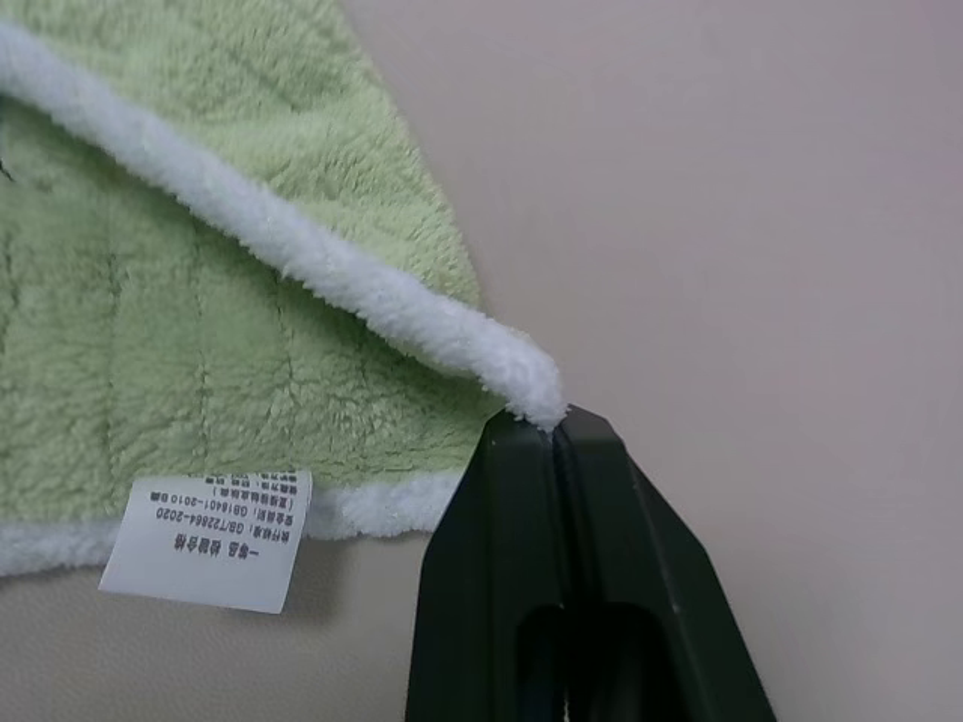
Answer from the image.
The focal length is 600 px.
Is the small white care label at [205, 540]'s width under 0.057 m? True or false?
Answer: true
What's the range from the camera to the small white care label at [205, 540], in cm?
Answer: 8.7 cm
